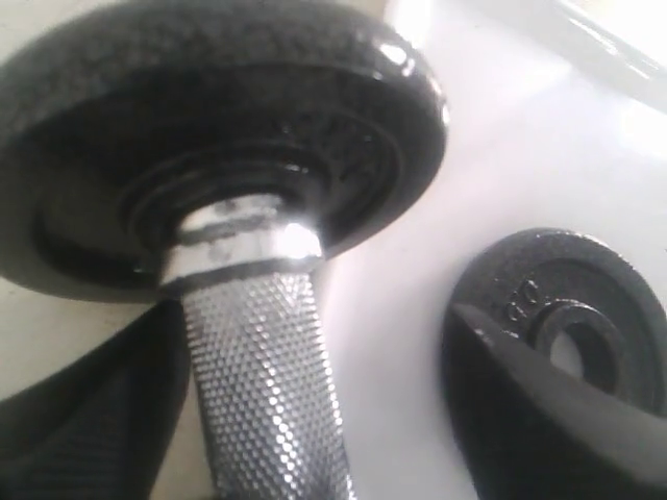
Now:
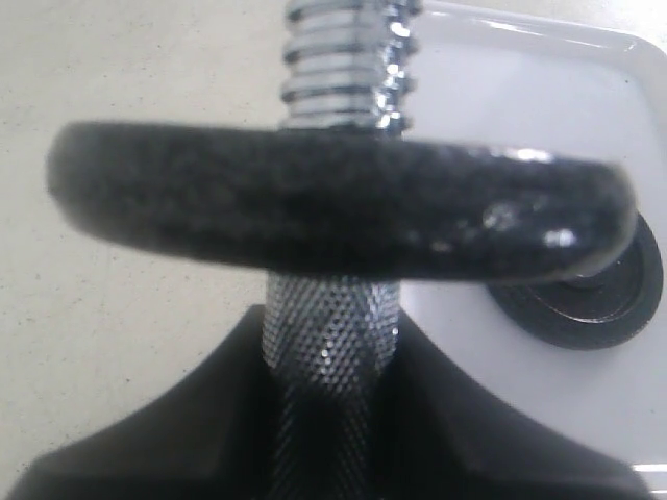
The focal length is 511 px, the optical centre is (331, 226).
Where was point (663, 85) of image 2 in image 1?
out of view
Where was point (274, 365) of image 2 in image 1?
moved
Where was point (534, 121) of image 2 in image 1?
[636, 151]
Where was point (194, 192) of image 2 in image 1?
moved
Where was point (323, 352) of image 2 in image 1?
moved
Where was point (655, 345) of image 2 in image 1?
out of view
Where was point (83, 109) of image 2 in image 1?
out of view
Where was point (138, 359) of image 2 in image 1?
out of view
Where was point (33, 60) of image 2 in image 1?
out of view
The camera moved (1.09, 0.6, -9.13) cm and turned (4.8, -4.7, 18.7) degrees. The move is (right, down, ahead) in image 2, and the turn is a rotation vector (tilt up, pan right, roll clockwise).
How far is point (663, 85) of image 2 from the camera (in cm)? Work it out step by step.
Match in image 1: out of view, so can't triangulate
Depth by eye: about 31.5 cm
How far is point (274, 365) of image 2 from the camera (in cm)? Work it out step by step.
Match in image 1: it moved, so can't triangulate
Depth by eye: about 8.8 cm
